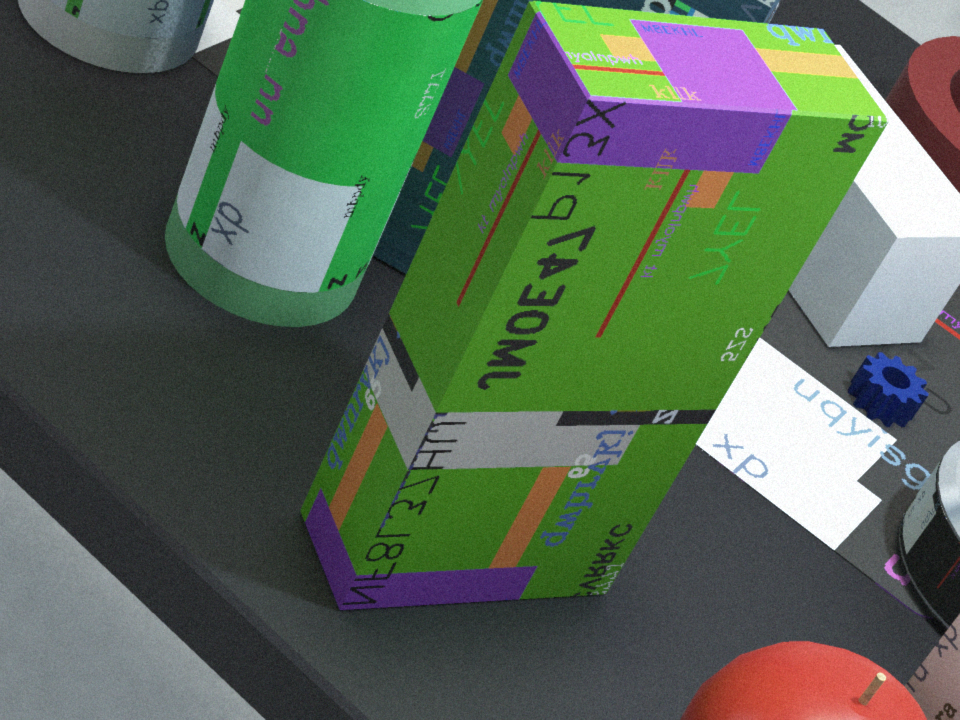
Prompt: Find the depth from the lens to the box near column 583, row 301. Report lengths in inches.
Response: 21.4 inches.

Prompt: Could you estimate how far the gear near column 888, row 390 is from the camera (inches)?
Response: 29.7 inches.

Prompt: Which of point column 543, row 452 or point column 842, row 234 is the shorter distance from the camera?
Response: Point column 543, row 452.

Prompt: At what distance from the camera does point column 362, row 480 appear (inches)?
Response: 23.3 inches.

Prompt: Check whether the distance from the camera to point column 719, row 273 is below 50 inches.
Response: Yes.

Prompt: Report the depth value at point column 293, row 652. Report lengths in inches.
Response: 23.2 inches.

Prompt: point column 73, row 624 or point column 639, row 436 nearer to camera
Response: Point column 639, row 436.

